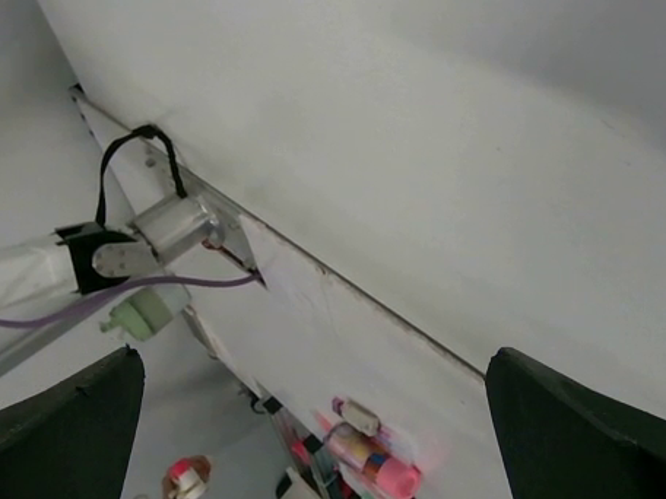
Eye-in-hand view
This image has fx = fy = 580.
How far back from the lens is pixel (31, 369)? (Unit: inches) Leave out the unit.

42.3

Measure how far pixel (0, 270) and pixel (31, 369) are from each other. (Unit: inches) Leave out the unit.

26.4

Distance of pixel (323, 250) from the lens? (Unit: inches) Leave out the unit.

19.8

Is it pixel (342, 439) or pixel (471, 54) that's farther from the camera?

pixel (342, 439)

Which of pixel (643, 80) and pixel (265, 272) is at the greater distance from the camera?

pixel (265, 272)

How far away from the viewer does pixel (0, 270) sit? (Unit: inches) Leave out the unit.

19.8

